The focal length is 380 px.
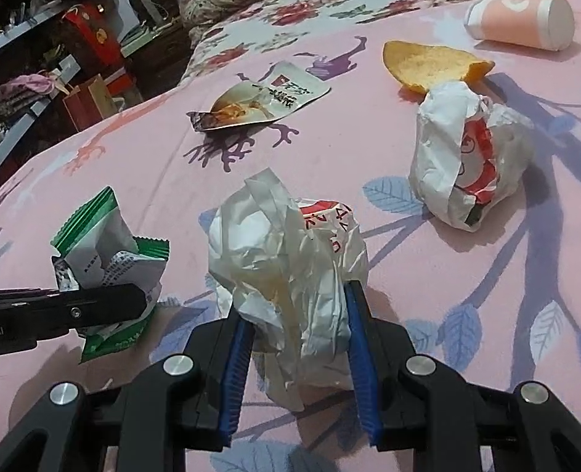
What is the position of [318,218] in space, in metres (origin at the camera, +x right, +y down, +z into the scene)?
(0.010, -0.006, 0.133)

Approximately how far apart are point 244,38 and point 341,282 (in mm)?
910

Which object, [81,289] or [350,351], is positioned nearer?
[350,351]

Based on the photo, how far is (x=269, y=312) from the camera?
0.105 metres

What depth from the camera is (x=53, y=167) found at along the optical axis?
526mm

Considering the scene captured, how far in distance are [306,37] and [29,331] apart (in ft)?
2.330

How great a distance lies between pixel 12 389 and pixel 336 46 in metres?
0.478

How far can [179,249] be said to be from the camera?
241 mm

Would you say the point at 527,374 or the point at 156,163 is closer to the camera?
the point at 527,374

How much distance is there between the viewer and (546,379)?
0.361 ft

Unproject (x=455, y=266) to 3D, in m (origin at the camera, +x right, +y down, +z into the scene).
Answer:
(0.074, 0.015, 0.159)

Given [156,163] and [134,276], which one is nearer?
[134,276]

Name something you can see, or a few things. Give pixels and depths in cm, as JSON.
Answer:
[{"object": "torn snack packet", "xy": [260, 100], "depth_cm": 33.1}, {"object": "crumpled white-and-red paper wrapper", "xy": [292, 253], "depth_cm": 11.1}, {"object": "orange peel", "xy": [428, 68], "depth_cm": 25.6}, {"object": "tipped pink cup", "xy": [522, 21], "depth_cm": 23.3}]

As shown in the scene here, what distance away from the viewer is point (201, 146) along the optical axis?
333 mm

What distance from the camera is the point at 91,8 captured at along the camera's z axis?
5.531 feet

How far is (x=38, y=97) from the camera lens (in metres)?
1.312

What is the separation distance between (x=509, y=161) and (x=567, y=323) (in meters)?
0.078

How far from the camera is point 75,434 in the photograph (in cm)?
5.9
